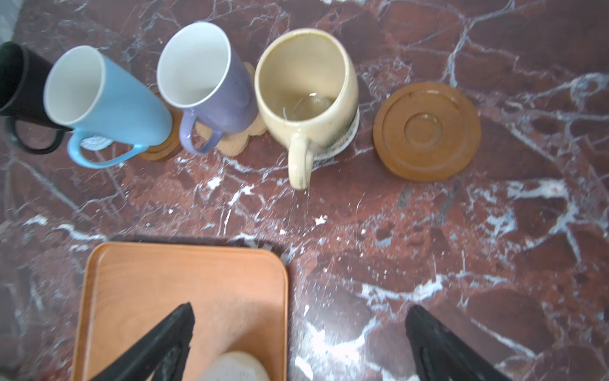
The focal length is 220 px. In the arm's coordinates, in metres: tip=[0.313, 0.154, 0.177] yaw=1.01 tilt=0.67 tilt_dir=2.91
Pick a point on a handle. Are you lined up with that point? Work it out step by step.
Handle: at (301, 155)
Spot straight below the gripper: (329, 260)
Offset right in the image ≈ -0.013 m
Offset up in the image ≈ 0.097 m
Image right, in the arm's axes = (cos(yaw), sin(yaw)) = (cos(1.01), sin(1.01)) = (0.532, 0.847)
Image up, in the arm's axes = (-sin(yaw), cos(yaw)) = (-0.847, 0.532)
Move = offset right * image right + offset up * image up = -0.013 * (0.532, 0.847) + 0.097 * (-0.847, 0.532) = (-0.089, 0.041) m
New position = tip + move = (0.313, 0.154) + (-0.089, 0.041) = (0.224, 0.195) m
Length of the move = sqrt((-0.089)^2 + 0.041^2) = 0.098 m
Lined up (within 0.02 m)? 0.098 >= 0.02, so no
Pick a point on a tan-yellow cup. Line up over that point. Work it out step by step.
Tan-yellow cup: at (305, 80)
Spot straight below the gripper: (329, 260)
Offset right in the image ≈ -0.017 m
Offset up in the image ≈ 0.196 m
Image right, in the arm's axes = (cos(yaw), sin(yaw)) = (cos(1.01), sin(1.01)) = (0.532, 0.847)
Image up, in the arm's axes = (-sin(yaw), cos(yaw)) = (-0.847, 0.532)
Move = offset right * image right + offset up * image up = -0.017 * (0.532, 0.847) + 0.196 * (-0.847, 0.532) = (-0.175, 0.090) m
New position = tip + move = (0.313, 0.154) + (-0.175, 0.090) = (0.138, 0.244) m
Length of the move = sqrt((-0.175)^2 + 0.090^2) = 0.197 m
Lined up before moving (within 0.02 m)? 0.197 >= 0.02, so no
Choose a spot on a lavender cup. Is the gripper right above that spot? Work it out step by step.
Lavender cup: at (204, 80)
Spot straight below the gripper: (329, 260)
Offset right in the image ≈ -0.151 m
Offset up in the image ≈ 0.217 m
Image right, in the arm's axes = (cos(yaw), sin(yaw)) = (cos(1.01), sin(1.01)) = (0.532, 0.847)
Image up, in the arm's axes = (-sin(yaw), cos(yaw)) = (-0.847, 0.532)
Move = offset right * image right + offset up * image up = -0.151 * (0.532, 0.847) + 0.217 * (-0.847, 0.532) = (-0.264, -0.012) m
New position = tip + move = (0.313, 0.154) + (-0.264, -0.012) = (0.049, 0.142) m
Length of the move = sqrt((-0.264)^2 + (-0.012)^2) = 0.264 m
Lined up (within 0.02 m)? 0.264 >= 0.02, so no
